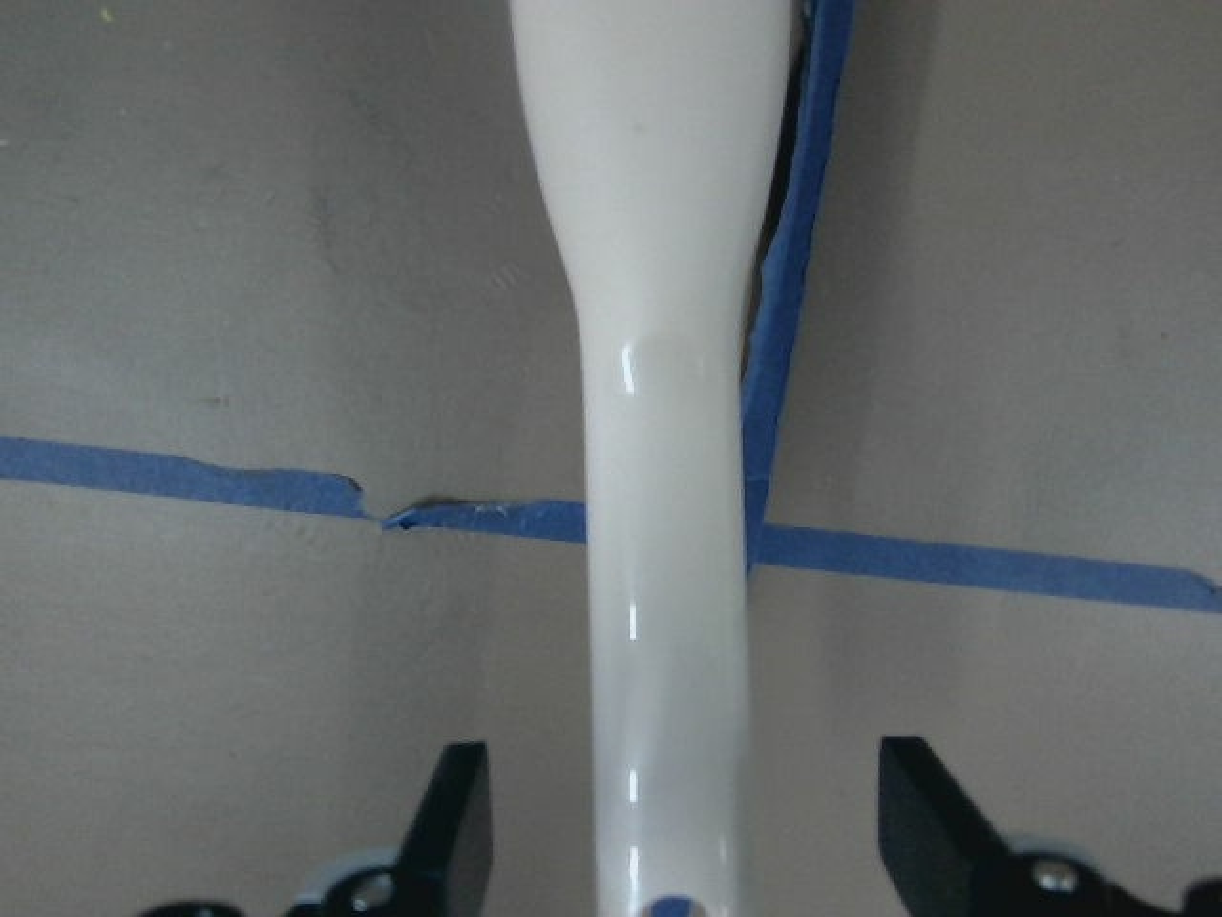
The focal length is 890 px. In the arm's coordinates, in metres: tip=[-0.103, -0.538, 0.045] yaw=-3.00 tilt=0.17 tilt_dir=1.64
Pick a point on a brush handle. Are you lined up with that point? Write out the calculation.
Brush handle: at (655, 96)
Going straight down, the gripper lands at: (680, 780)
Offset right in the picture ≈ -0.004 m
Offset up in the picture ≈ 0.114 m
Picture right, in the arm's axes = (cos(yaw), sin(yaw)) = (cos(-3.00), sin(-3.00)) = (-0.990, -0.141)
Picture up, in the arm's axes = (-sin(yaw), cos(yaw)) = (0.141, -0.990)
Move = offset right × picture right + offset up × picture up = -0.004 × (-0.990, -0.141) + 0.114 × (0.141, -0.990) = (0.020, -0.112) m
Target = tip + move = (-0.103, -0.538) + (0.020, -0.112) = (-0.083, -0.650) m
Length of the move = √(0.020² + (-0.112)²) = 0.114 m
Lined up (within 0.02 m)? 0.114 ≥ 0.02, so no
